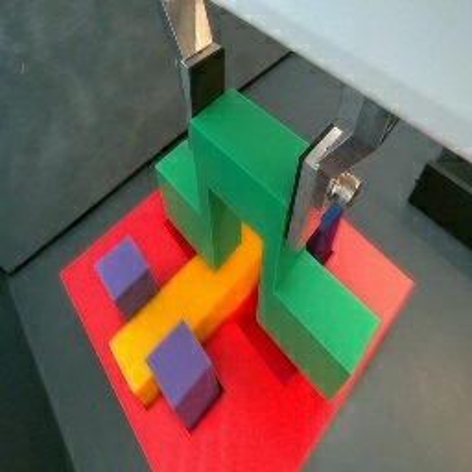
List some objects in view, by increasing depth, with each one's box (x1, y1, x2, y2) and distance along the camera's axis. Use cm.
purple block: [148, 321, 219, 430], 17.1 cm
purple block: [94, 236, 159, 319], 20.6 cm
red square board: [61, 192, 413, 472], 20.8 cm
yellow rectangular block: [111, 227, 262, 406], 22.4 cm

